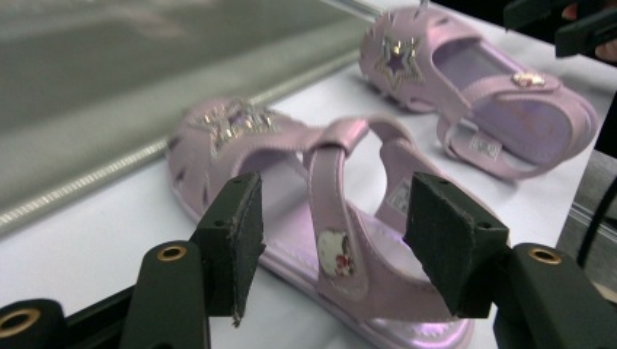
From the camera's viewpoint, the farther of pixel (205, 141) and pixel (325, 256) is pixel (205, 141).
Pixel (38, 128) appears at a camera distance of 196 mm.
Seen from the camera, pixel (191, 31) lies at a depth of 312 mm.
